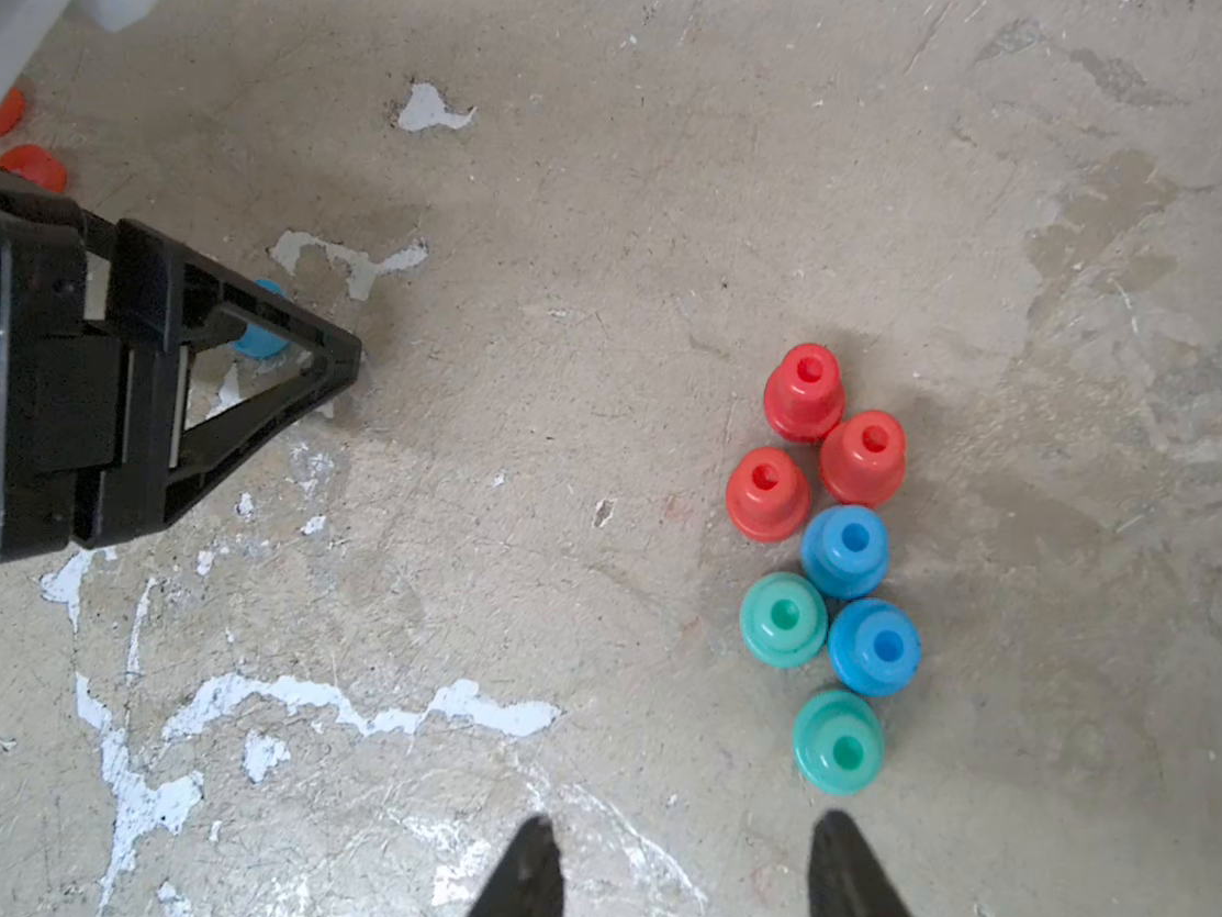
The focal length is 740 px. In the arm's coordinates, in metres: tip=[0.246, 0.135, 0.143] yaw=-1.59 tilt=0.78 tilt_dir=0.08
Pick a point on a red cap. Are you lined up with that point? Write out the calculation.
Red cap: pixel (805, 390)
Spot straight below the gripper: (723, 764)
Gap right in the image ≈ 0.026 m
Gap up in the image ≈ 0.098 m
Image right, in the arm's axes = (cos(yaw), sin(yaw)) = (cos(-1.59), sin(-1.59)) = (-0.019, -1.000)
Image up, in the arm's axes = (-sin(yaw), cos(yaw)) = (1.000, -0.019)
Move = gap right · image right + gap up · image up = 0.026 · (-0.019, -1.000) + 0.098 · (1.000, -0.019) = (0.098, -0.028) m
New position = tip + move = (0.246, 0.135) + (0.098, -0.028) = (0.344, 0.107) m
Distance to move = √(0.098² + (-0.028)²) = 0.102 m
Lined up (within 0.02 m)? 0.102 ≥ 0.02, so no
